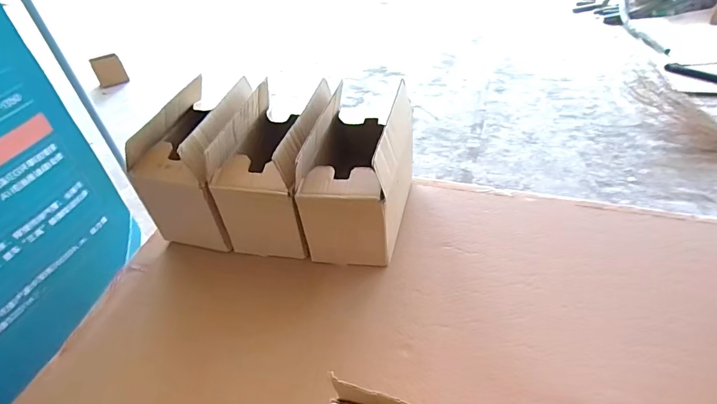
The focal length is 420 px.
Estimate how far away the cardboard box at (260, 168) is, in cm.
70.7
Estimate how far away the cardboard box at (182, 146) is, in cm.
73.1
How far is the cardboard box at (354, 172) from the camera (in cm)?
69.4
